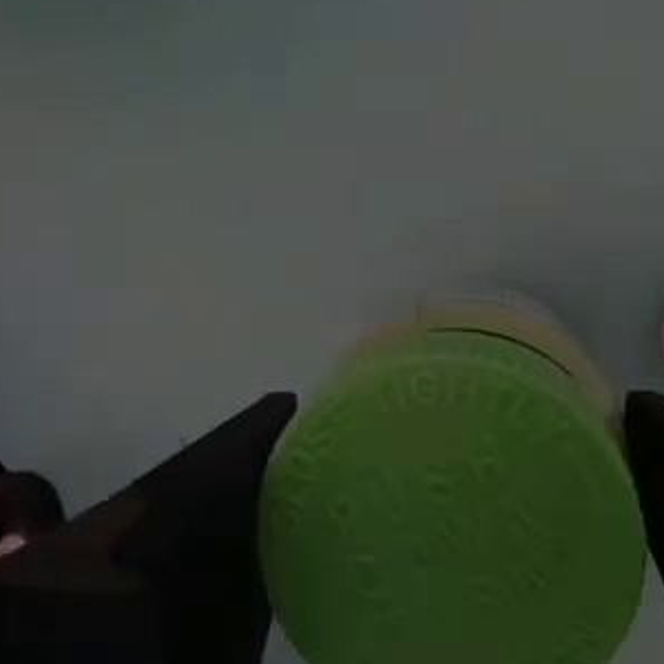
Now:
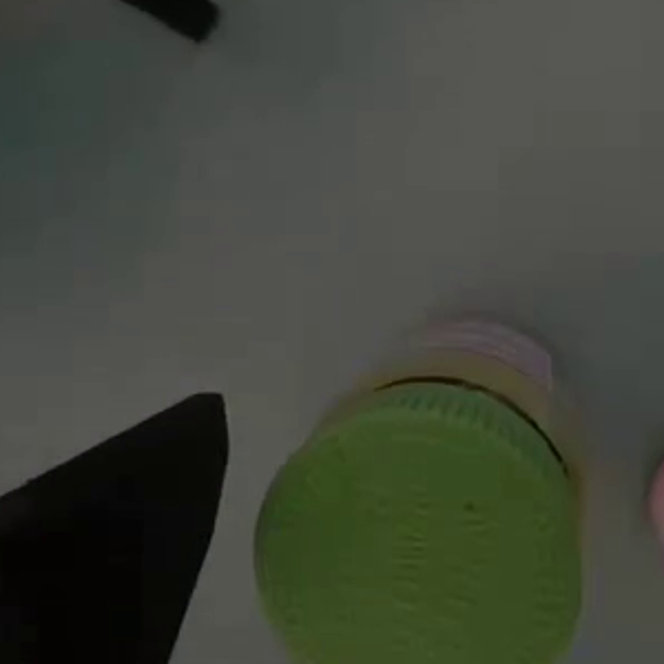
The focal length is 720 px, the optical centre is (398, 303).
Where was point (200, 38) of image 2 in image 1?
out of view
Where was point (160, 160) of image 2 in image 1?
out of view
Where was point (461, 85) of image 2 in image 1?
out of view
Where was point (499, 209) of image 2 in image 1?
out of view
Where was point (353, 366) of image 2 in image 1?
[377, 103]
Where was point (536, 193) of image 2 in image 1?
out of view
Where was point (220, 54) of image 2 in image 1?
out of view
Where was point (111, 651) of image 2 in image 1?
on the gripper
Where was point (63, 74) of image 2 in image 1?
out of view
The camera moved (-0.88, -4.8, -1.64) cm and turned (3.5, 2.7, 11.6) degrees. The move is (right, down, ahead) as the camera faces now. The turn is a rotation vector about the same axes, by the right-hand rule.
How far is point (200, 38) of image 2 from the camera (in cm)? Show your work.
Match in image 1: out of view, so can't triangulate
Depth ~ 18.0 cm
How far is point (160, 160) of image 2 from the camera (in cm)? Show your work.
Match in image 1: out of view, so can't triangulate
Depth ~ 18.5 cm
